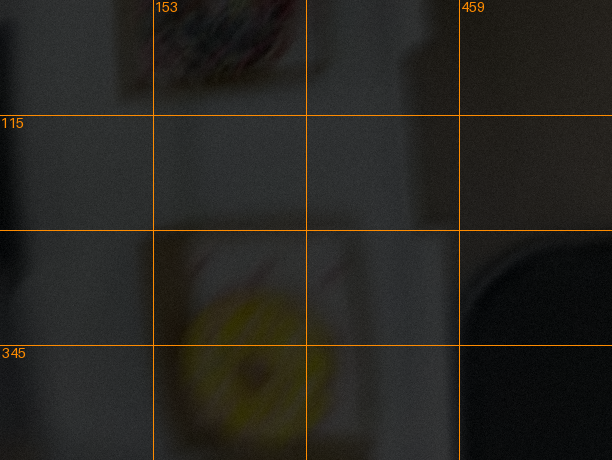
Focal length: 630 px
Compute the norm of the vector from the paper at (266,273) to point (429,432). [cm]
13.5 cm
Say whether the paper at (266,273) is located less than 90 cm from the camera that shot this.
yes
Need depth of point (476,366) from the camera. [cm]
35.2 cm
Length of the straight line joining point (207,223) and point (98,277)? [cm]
9.5 cm
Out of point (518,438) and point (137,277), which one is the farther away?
point (137,277)
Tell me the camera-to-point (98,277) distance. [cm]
42.0 cm
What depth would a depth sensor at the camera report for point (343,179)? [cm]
36.0 cm
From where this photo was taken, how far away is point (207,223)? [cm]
38.9 cm
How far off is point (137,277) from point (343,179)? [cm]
15.5 cm
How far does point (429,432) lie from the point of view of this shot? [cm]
34.3 cm
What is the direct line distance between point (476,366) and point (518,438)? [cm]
5.4 cm
